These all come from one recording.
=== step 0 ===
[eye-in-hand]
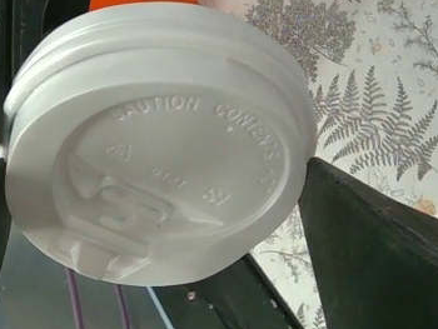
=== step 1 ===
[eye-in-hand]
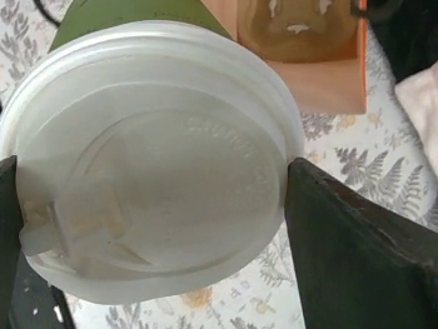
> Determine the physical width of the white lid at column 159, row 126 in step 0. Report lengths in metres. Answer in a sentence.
The white lid at column 159, row 126 in step 0 has a width of 0.074 m.
